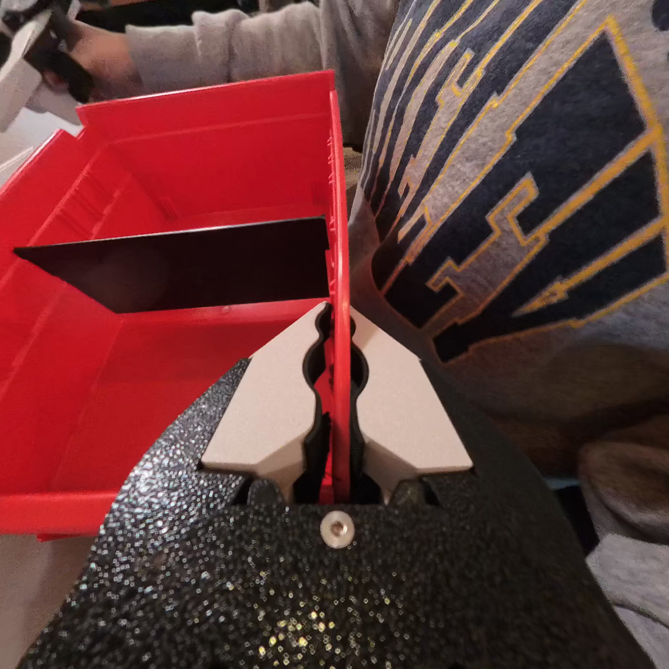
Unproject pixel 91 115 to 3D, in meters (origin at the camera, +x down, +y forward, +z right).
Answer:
(-0.175, 0.224, -0.194)

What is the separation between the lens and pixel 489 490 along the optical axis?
0.059m

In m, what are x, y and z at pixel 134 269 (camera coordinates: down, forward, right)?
(-0.043, 0.188, -0.134)

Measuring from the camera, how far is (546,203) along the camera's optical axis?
0.442ft

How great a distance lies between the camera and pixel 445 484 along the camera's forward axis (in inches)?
2.39

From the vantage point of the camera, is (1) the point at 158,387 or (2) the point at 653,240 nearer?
(2) the point at 653,240

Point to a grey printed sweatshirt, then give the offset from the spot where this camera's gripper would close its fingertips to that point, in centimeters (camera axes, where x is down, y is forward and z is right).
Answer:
(506, 181), offset (-6.4, -0.7, 8.9)

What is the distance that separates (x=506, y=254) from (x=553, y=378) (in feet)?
0.288

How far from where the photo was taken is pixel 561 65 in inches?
4.81

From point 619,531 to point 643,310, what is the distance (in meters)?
0.131

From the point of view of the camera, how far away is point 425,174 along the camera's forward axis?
0.189m

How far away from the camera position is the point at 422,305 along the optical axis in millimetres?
214

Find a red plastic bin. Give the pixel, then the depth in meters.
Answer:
[181, 174], 0.265 meters

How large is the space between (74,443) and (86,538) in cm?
6.2

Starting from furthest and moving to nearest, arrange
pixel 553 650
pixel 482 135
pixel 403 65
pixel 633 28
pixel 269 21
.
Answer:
pixel 269 21, pixel 403 65, pixel 482 135, pixel 633 28, pixel 553 650

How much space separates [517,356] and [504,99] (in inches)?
5.56

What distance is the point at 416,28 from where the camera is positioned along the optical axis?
0.197m

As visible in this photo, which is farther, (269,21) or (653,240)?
(269,21)

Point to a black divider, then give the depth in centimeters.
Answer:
(188, 268), 18.8 centimeters

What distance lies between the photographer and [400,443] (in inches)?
2.70
